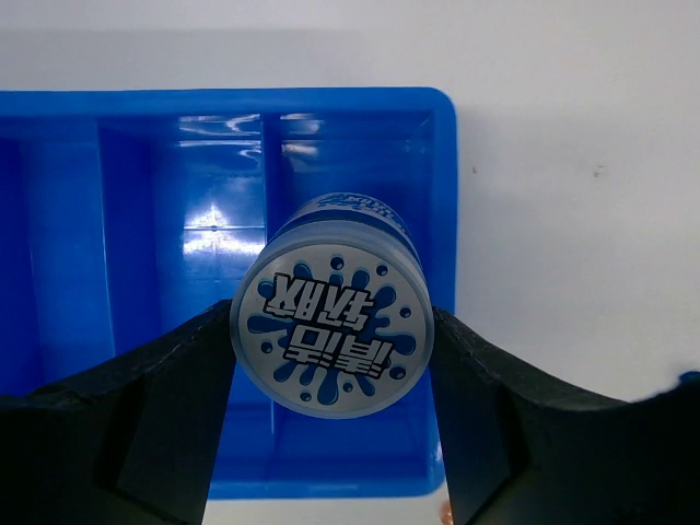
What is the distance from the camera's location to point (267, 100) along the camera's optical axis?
0.631 feet

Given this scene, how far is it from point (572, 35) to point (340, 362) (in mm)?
262

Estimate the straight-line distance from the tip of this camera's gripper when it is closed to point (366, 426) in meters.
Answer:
0.136

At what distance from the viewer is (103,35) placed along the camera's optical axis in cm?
26.2

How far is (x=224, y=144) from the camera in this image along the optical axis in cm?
26.7

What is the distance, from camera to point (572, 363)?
29.5 cm

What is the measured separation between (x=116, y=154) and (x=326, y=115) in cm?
11.9

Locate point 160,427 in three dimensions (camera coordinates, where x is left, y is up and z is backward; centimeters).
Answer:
(3.9, -3.3, -8.7)

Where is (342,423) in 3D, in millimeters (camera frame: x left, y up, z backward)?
(4, -96, -261)

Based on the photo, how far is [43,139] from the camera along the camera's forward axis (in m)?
0.254

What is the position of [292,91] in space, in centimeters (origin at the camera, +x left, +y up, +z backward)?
(2.6, 7.8, -19.2)

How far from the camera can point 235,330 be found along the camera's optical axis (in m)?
0.131

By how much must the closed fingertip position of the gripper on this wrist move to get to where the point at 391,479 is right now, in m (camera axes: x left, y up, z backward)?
(-0.027, -0.091, -0.067)

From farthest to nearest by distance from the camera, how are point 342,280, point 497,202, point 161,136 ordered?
1. point 497,202
2. point 161,136
3. point 342,280

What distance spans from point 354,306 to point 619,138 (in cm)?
24.7

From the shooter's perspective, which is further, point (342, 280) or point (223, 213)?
point (223, 213)

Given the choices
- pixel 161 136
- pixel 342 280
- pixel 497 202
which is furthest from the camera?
pixel 497 202

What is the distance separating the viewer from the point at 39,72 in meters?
0.264

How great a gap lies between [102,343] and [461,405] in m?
0.265

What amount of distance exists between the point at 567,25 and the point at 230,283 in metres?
0.268

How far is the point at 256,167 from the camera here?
0.270 metres

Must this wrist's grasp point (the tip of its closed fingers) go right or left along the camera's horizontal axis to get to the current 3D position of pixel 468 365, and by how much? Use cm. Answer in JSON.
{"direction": "right", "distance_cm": 3.2}

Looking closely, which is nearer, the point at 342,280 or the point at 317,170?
the point at 342,280

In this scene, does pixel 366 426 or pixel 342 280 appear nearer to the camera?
pixel 342 280

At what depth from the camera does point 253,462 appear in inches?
9.02

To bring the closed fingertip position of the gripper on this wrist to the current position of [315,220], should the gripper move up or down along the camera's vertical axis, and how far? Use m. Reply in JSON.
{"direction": "up", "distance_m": 0.031}

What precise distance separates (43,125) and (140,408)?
0.201 metres
